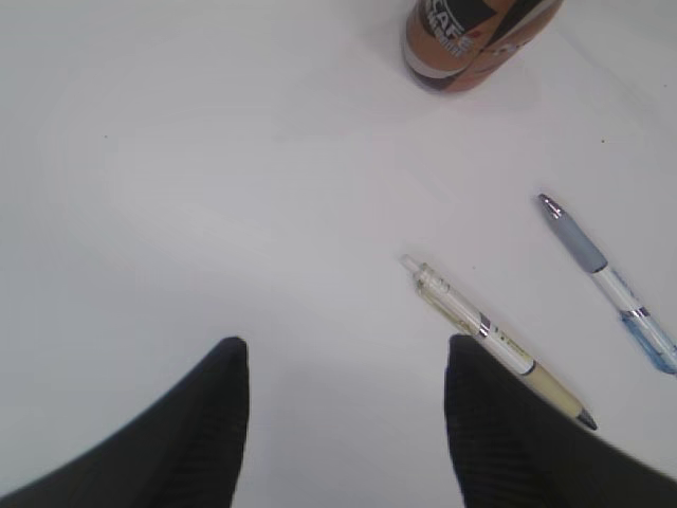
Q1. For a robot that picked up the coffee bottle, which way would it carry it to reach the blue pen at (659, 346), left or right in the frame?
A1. Right

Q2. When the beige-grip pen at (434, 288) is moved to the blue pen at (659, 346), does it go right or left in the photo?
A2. Right

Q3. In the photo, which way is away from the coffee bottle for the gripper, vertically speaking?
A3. Down

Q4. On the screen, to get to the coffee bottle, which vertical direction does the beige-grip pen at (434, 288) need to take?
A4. Up

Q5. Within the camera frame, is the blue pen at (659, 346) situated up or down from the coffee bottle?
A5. Down

